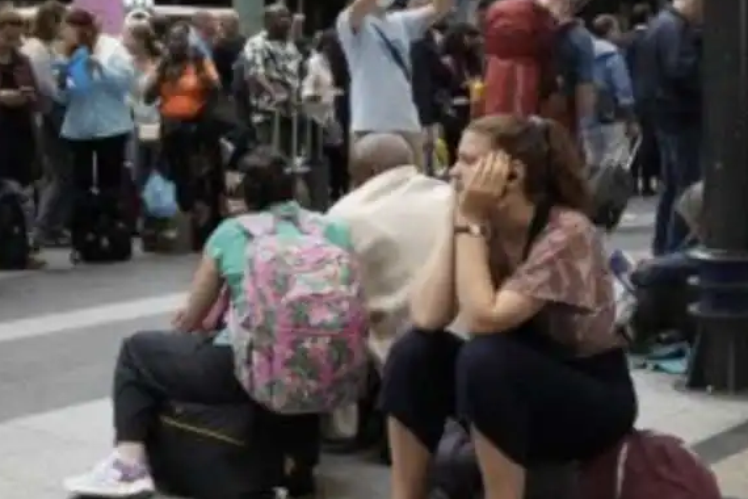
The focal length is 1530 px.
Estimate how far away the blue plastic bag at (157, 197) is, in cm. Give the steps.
Opposite edges: (156, 169), (156, 218)
Real size: about 36.2 cm
Size in the image = 218 - 169 = 49 px
Distance = focal length * real size / size in the image = 1530 * 36.2 / 49 = 1130.3 cm
